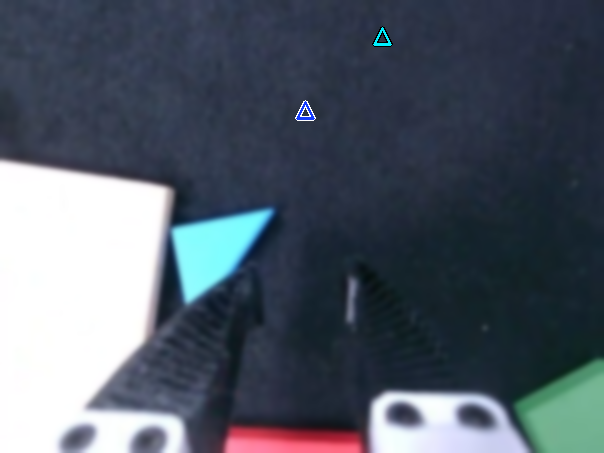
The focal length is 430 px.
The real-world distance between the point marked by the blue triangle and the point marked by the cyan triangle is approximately 38 mm.
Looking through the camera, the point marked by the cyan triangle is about 153 mm away.
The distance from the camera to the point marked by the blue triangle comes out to 153 mm.
